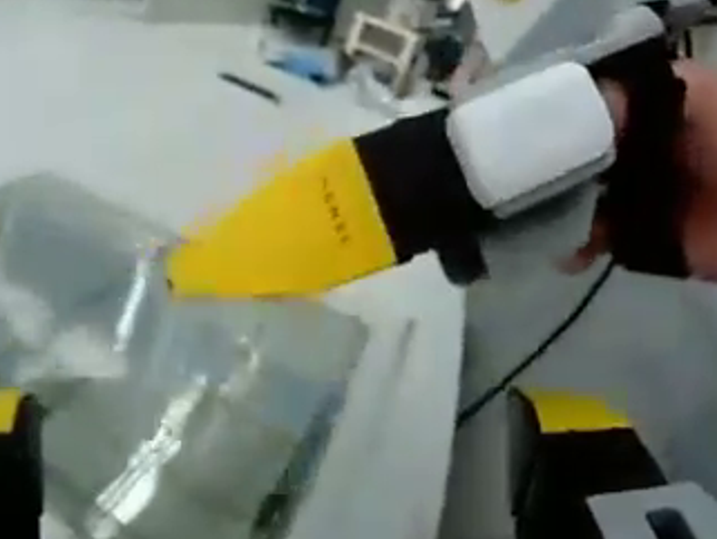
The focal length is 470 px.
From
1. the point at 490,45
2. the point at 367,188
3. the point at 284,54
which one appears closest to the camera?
the point at 367,188

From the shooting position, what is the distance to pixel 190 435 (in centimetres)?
20.6

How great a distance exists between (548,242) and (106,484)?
18.4cm

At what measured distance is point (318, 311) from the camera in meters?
0.256

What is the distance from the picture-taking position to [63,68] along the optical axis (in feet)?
1.660

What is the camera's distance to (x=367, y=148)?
0.294 feet

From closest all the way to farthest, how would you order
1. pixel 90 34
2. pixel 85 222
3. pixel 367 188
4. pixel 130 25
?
pixel 367 188
pixel 85 222
pixel 90 34
pixel 130 25

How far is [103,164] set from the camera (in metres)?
0.361

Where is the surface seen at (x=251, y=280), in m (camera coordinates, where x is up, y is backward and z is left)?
(-0.002, -0.091, 0.021)

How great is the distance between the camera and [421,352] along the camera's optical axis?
1.122ft

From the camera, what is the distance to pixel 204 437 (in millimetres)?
209

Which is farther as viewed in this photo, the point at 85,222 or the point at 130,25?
the point at 130,25

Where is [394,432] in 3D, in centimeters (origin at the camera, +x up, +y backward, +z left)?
(-9.5, -26.7, -2.3)

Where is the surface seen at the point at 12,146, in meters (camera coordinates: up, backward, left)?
(0.096, -0.315, 0.291)

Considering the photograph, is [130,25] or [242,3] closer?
[130,25]

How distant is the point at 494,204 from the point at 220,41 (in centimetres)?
117.6

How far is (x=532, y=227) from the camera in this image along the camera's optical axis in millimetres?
103

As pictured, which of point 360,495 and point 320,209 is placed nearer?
point 320,209

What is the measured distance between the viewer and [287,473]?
213 mm

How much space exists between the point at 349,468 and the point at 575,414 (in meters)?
0.159

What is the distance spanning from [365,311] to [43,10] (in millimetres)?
968

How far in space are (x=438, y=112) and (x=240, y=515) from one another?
0.586 feet

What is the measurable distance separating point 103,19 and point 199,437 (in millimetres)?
1019
